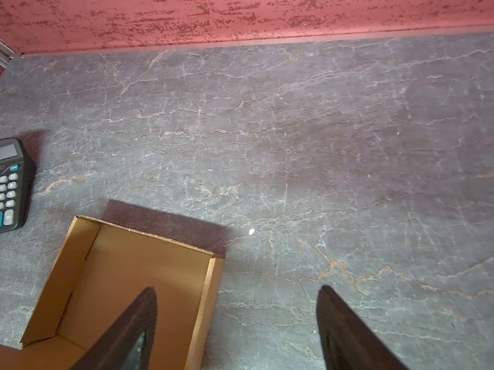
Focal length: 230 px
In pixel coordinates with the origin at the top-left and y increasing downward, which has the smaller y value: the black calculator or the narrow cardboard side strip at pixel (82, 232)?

the black calculator

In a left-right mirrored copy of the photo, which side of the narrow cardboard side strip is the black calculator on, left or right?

right

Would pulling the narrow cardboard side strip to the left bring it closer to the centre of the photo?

no

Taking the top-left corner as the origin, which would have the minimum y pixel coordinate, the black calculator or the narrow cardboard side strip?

the black calculator

